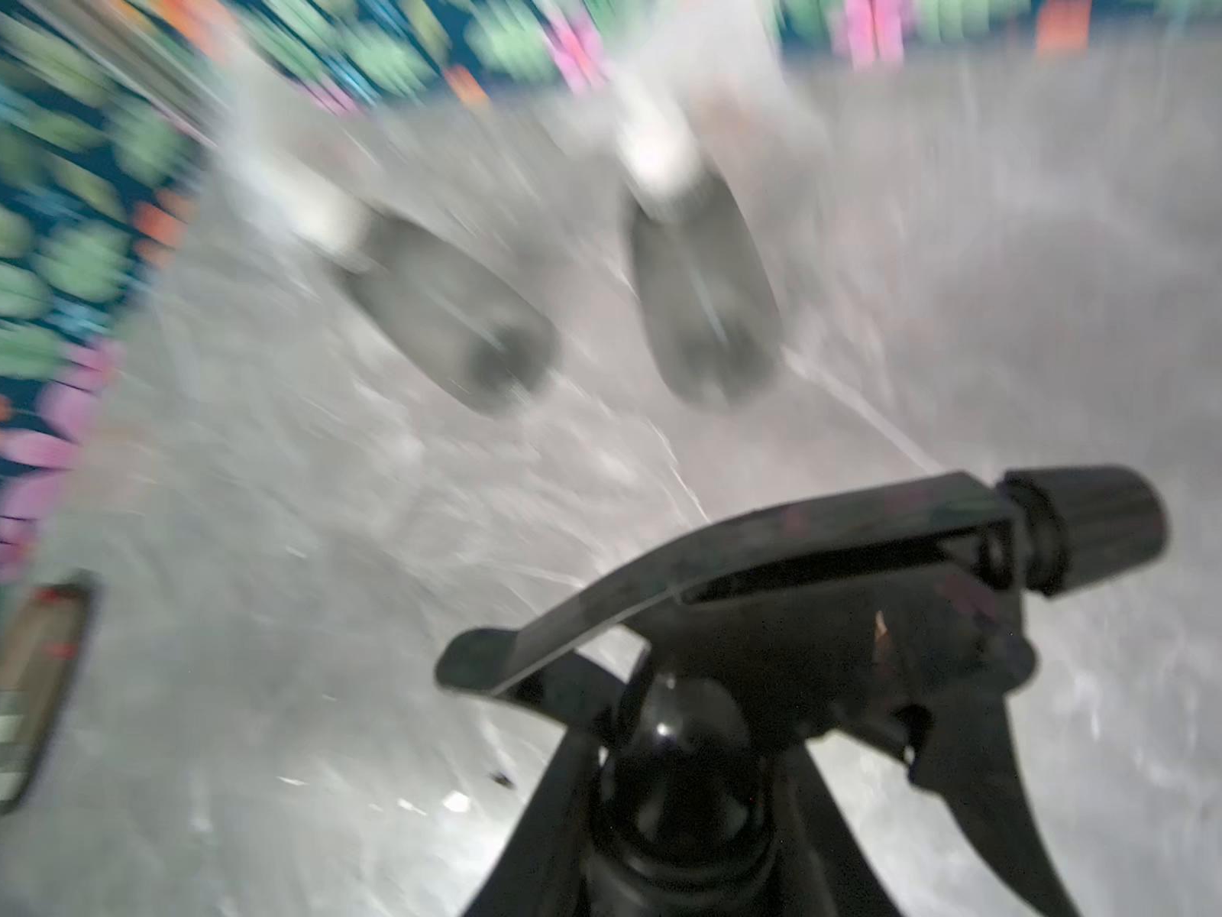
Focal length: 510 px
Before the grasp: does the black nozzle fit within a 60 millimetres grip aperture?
Yes.
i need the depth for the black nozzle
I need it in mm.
90 millimetres.
